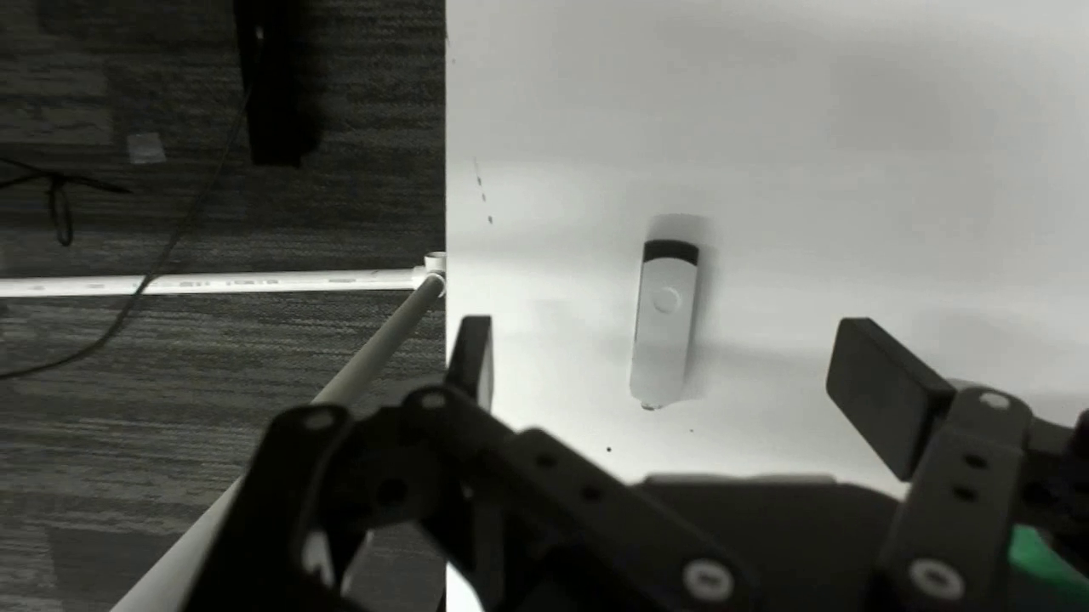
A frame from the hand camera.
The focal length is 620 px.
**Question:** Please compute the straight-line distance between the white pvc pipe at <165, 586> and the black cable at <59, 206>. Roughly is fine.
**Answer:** It comes to 39 inches.

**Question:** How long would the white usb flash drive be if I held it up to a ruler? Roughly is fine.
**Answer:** Roughly 2 inches.

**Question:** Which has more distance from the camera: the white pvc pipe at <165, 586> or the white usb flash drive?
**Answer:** My answer is the white pvc pipe.

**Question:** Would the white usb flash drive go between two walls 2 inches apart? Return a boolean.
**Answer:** True

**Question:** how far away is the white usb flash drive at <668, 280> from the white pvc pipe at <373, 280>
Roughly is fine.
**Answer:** The distance is about 35 inches.

